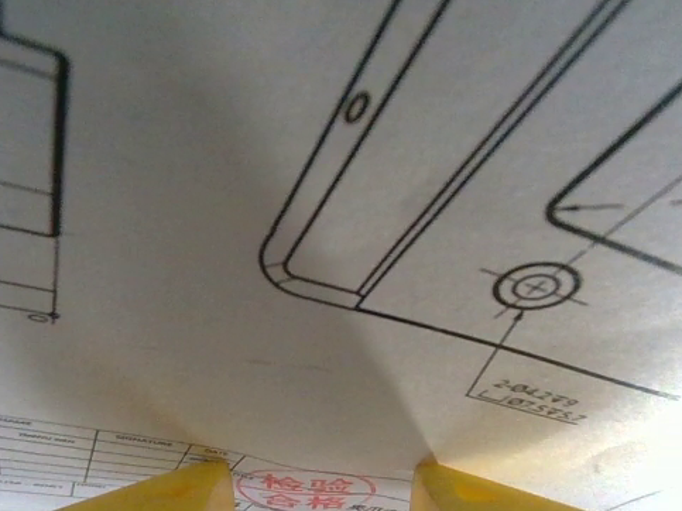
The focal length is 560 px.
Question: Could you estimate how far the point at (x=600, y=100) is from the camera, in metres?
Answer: 0.039 m.

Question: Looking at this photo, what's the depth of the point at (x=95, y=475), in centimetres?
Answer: 9.0 cm.

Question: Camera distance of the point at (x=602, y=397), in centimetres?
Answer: 6.7 cm.

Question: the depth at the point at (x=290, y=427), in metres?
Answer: 0.075 m.

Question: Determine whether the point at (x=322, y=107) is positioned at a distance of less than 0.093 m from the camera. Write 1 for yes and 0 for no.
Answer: 1

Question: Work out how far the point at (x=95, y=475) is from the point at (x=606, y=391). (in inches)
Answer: 3.1 in.

